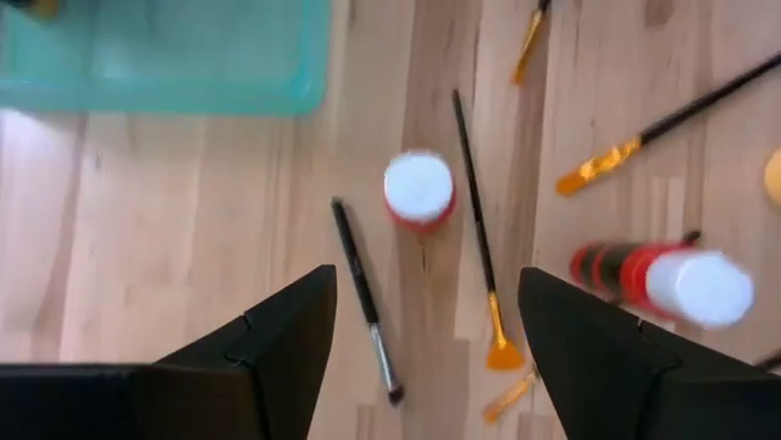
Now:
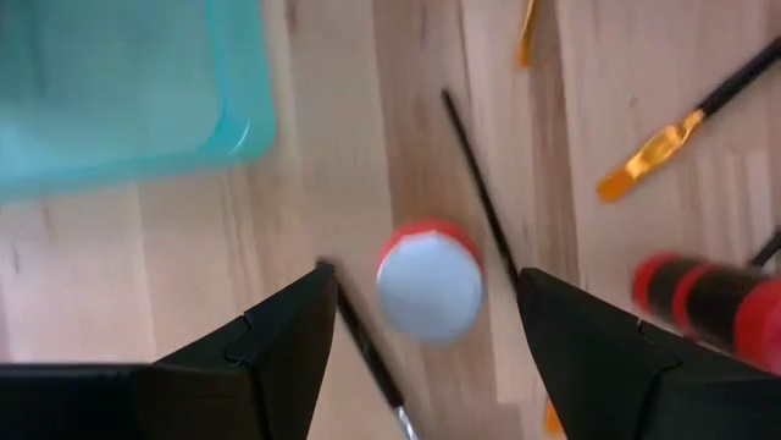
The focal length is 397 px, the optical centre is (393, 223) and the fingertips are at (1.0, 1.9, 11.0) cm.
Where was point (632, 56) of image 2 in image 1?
[597, 90]
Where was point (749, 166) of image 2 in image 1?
[670, 188]
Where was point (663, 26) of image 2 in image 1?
[623, 72]
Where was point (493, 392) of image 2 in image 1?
[452, 326]
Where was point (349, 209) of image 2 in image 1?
[366, 165]
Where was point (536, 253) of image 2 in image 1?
[502, 225]
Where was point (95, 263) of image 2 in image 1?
[160, 173]
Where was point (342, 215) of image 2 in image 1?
[359, 169]
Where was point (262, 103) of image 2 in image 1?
[319, 73]
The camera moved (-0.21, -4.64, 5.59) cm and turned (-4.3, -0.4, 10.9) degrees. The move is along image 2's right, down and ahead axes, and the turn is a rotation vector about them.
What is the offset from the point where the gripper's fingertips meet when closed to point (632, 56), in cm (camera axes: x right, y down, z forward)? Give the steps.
Match in image 1: (597, 90)
Lens distortion: small
Without the rotation = (597, 90) rotated by (4.3, 0.4, -10.9) degrees = (574, 17)
Shift in x = 574 - 632 = -58 px
Pixels from centre = 574 - 393 = 181 px
Depth = (focal length * move right - pixels from centre * move ahead) / shift = (397 * (-0.21) - 181 * 5.59) / (-58) = (-83.37 - 1011.79) / (-58) = -1095.16 / (-58) = 18.9 cm
Right of the camera ~ 11.6 cm
Down from the camera ~ -8.0 cm
Offset = (right, down, depth) - fingertips = (11.6, -8.0, 18.9) - (1.0, 1.9, 11.0) = (10.6, -9.9, 7.9) cm
Would closing now pinch that exact spot? no
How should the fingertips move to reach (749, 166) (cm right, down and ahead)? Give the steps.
Match in image 1: (670, 188)
Lens distortion: small
Without the rotation = (670, 188) rotated by (4.3, 0.4, -10.9) degrees = (663, 104)
Shift in x = 663 - 749 = -86 px
Pixels from centre = 663 - 393 = 270 px
Depth = (focal length * move right - pixels from centre * move ahead) / shift = (397 * (-0.21) - 270 * 5.59) / (-86) = (-83.37 - 1509.3) / (-86) = -1592.67 / (-86) = 18.5 cm
Right of the camera ~ 16.9 cm
Down from the camera ~ -2.7 cm
Offset = (right, down, depth) - fingertips = (16.9, -2.7, 18.5) - (1.0, 1.9, 11.0) = (15.9, -4.6, 7.5) cm
Would closing now pinch that exact spot? no
